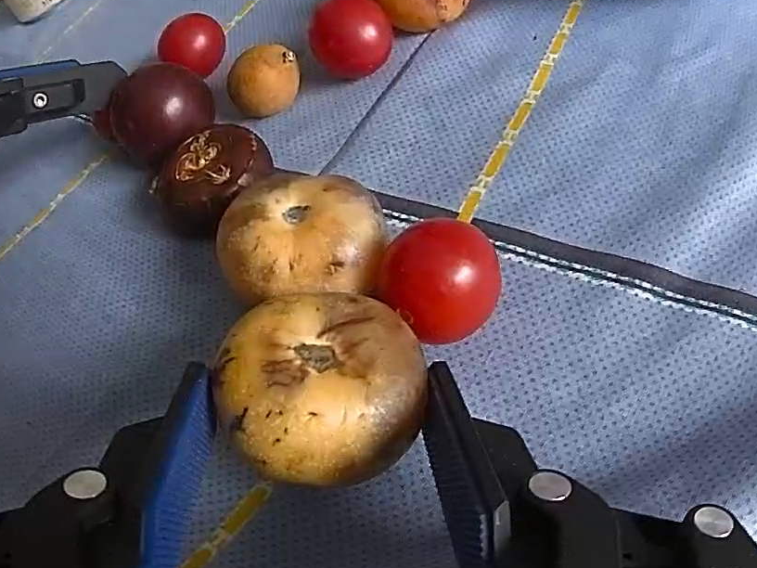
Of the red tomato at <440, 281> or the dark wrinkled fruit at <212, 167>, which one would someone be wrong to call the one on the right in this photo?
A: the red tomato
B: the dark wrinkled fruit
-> B: the dark wrinkled fruit
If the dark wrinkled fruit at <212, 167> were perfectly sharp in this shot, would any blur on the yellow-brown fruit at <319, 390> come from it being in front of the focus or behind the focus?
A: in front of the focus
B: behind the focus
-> A: in front of the focus
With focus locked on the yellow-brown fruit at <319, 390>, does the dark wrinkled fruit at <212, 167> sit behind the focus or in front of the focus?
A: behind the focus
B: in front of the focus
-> A: behind the focus
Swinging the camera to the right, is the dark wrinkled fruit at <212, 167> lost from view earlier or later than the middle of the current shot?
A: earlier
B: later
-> A: earlier
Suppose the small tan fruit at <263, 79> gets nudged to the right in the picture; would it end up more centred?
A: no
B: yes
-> B: yes
